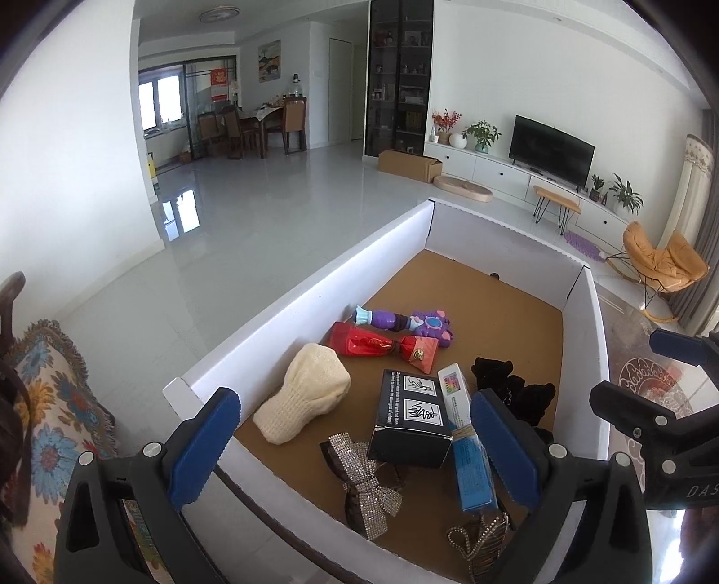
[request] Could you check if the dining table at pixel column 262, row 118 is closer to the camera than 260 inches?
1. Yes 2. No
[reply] 1. Yes
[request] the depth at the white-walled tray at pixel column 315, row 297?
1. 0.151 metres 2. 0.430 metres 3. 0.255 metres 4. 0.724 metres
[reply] 3. 0.255 metres
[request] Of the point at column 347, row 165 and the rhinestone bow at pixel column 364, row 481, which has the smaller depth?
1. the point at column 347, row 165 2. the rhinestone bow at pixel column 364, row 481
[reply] 2. the rhinestone bow at pixel column 364, row 481
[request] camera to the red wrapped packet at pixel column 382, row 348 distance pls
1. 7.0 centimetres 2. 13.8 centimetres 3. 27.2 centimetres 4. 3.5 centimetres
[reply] 3. 27.2 centimetres
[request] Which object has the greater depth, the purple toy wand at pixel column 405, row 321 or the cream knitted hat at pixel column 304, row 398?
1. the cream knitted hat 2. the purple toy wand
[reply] 2. the purple toy wand
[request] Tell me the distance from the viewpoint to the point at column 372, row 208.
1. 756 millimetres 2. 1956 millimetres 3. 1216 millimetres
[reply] 2. 1956 millimetres
